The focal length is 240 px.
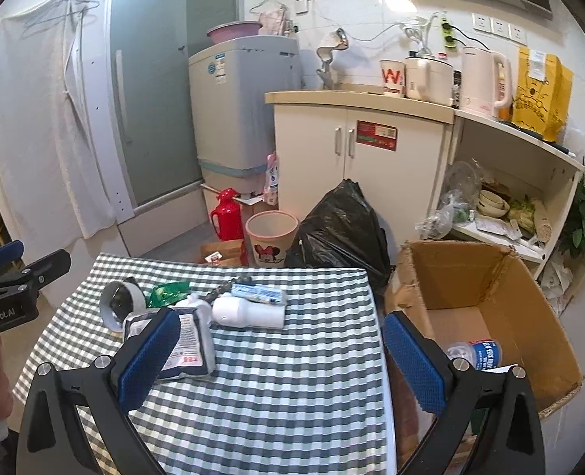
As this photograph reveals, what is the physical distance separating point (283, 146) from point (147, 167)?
0.774 meters

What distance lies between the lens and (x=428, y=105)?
1.763 feet

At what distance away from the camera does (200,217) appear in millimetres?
1524

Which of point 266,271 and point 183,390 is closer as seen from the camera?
point 183,390

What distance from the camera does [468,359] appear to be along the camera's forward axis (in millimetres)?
241

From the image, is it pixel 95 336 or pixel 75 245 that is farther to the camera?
pixel 75 245

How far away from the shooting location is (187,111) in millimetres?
1172

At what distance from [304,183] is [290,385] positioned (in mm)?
870

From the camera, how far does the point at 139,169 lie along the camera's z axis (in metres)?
1.113

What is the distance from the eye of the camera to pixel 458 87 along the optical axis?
56.6cm

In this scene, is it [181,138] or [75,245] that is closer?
[75,245]

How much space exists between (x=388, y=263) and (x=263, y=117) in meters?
0.813

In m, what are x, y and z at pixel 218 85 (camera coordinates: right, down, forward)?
(-0.326, -0.688, 0.913)

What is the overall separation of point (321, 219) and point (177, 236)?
1.007 m

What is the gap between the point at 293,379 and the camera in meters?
0.257

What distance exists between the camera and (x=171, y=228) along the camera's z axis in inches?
54.73

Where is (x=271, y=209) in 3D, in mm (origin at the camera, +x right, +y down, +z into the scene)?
(-103, -141, 1229)
